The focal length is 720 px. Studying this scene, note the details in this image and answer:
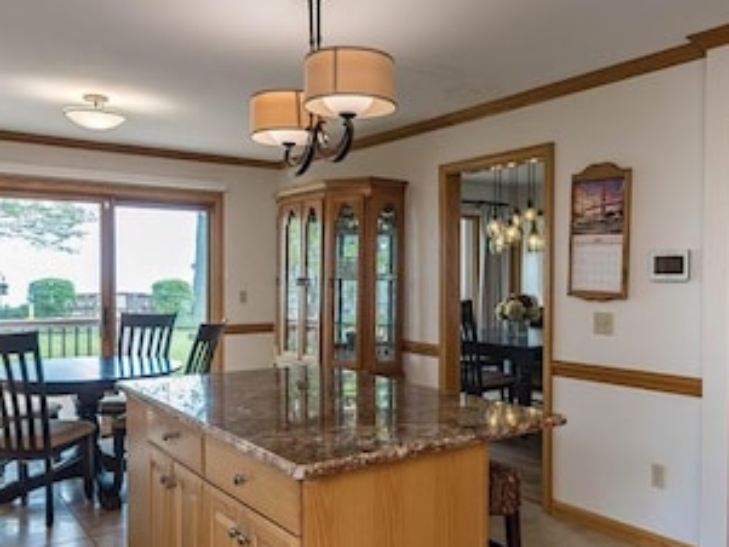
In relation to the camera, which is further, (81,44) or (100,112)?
(100,112)

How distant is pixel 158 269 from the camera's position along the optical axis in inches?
246

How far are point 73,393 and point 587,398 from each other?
277 centimetres

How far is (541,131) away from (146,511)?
2743 millimetres

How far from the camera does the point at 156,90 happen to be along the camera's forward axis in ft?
13.8

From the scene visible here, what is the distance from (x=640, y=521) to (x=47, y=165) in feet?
15.6

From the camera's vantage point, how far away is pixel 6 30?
3254 mm

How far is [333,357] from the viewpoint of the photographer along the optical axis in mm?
5278

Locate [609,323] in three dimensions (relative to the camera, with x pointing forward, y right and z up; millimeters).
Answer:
(3562, 1257, -255)

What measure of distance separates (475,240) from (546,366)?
4019 mm

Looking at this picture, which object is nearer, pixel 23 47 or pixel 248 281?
pixel 23 47

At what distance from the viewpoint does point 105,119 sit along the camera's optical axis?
427cm

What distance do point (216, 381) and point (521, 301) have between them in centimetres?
339

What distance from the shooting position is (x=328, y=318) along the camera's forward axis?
5306 mm

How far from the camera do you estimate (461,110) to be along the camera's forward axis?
449 centimetres

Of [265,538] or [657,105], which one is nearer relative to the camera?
[265,538]

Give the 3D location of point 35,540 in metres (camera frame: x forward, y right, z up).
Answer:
(3.71, -1.62, -1.34)

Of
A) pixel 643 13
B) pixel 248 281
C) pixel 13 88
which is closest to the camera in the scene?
pixel 643 13

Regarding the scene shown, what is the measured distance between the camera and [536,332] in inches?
219

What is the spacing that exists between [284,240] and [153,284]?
3.88ft

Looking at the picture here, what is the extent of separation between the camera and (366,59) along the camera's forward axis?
2.34 m

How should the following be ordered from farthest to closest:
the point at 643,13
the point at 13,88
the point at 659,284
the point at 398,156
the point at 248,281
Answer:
the point at 248,281 → the point at 398,156 → the point at 13,88 → the point at 659,284 → the point at 643,13

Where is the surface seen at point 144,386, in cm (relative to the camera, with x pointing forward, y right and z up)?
(282, -83, -43)
